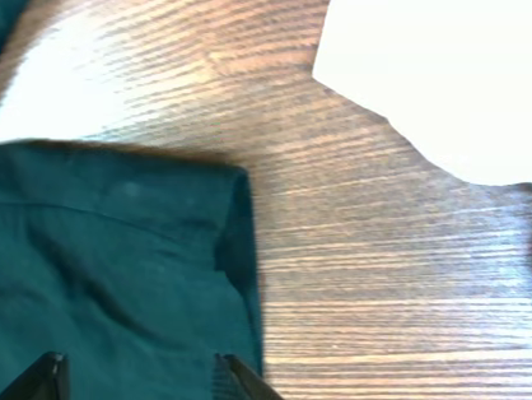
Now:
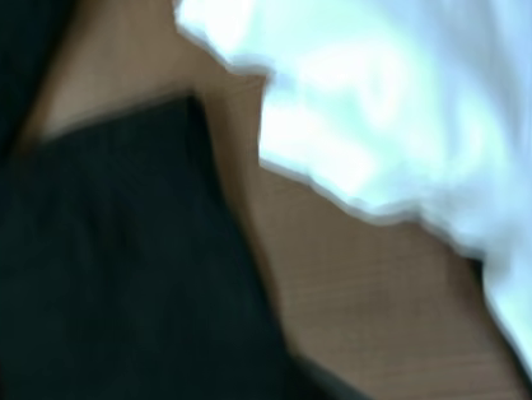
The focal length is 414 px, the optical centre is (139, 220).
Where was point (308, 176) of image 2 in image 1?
[382, 105]
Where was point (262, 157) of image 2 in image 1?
[320, 70]
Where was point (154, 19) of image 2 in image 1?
out of view
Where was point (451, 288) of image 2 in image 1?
[527, 263]
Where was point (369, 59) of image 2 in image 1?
out of view
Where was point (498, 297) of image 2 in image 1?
out of view
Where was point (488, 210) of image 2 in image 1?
out of view
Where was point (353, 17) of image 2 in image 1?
out of view
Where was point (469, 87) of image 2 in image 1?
out of view
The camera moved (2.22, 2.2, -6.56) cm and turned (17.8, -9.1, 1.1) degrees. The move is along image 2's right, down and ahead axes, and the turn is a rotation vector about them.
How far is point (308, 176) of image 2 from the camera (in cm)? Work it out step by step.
Same point in image 1: (382, 105)
Lens distortion: small
Without the rotation = (382, 105) rotated by (-17.8, 9.1, -1.1) degrees = (466, 226)
Shift in x = 466 − 308 = 158 px
Pixels from centre = 466 − 139 = 327 px
Depth = (focal length × move right − pixels from centre × move ahead) ÷ shift = (414 × 2.22 − 327 × (-6.56)) ÷ 158 = (919.08 − (-2145.12)) ÷ 158 = 3064.2 ÷ 158 = 19.4 cm
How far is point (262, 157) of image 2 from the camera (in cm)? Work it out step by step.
Same point in image 1: (320, 70)
Lens distortion: small
Without the rotation = (320, 70) rotated by (-17.8, 9.1, -1.1) degrees = (388, 194)
Shift in x = 388 − 262 = 126 px
Pixels from centre = 388 − 139 = 249 px
Depth = (focal length × move right − pixels from centre × move ahead) ÷ shift = (414 × 2.22 − 249 × (-6.56)) ÷ 126 = (919.08 − (-1633.44)) ÷ 126 = 2552.52 ÷ 126 = 20.3 cm
